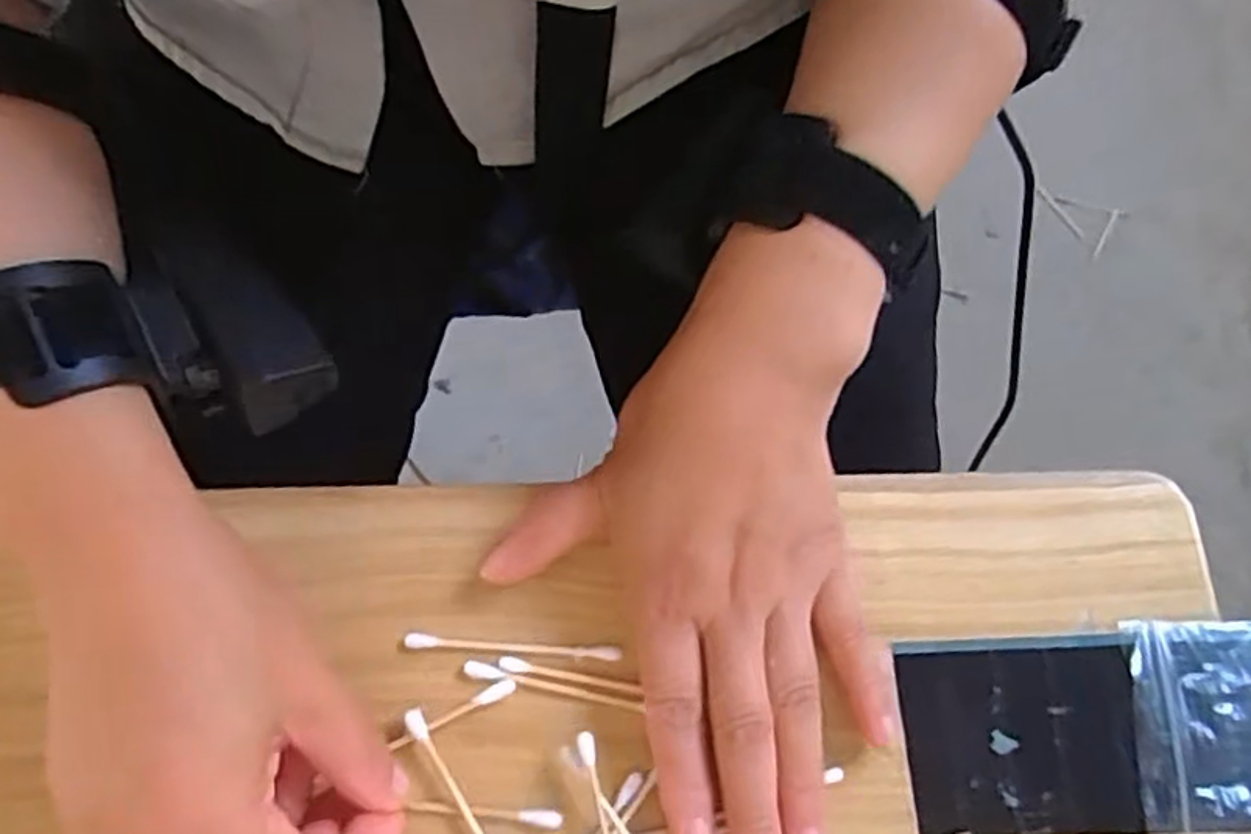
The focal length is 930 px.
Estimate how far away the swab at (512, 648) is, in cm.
30.7
